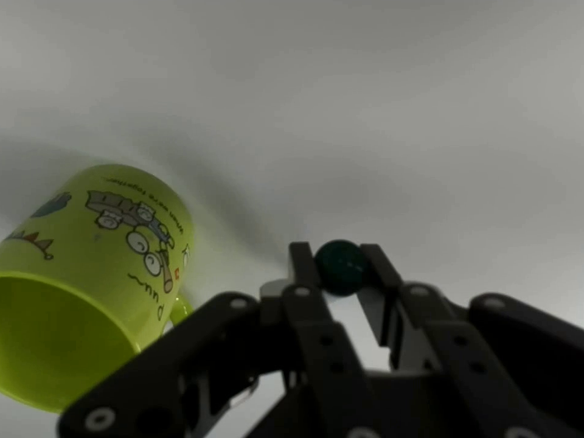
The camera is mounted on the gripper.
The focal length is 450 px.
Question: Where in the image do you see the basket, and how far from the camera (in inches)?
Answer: The camera can't see the basket from here.

Question: Where in the image can you see the table?
Answer: (443,121)

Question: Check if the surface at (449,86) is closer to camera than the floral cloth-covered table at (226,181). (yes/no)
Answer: This photo doesn't show any floral cloth-covered table.

Question: Any cup in view? (yes/no)
Answer: yes

Question: Can you tell how far the surface at (162,214) is from the camera?
Answer: From where the picture was taken, the surface at (162,214) is about 8.7 inches away.

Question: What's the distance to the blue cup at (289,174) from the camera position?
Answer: This photo doesn't show any blue cup.

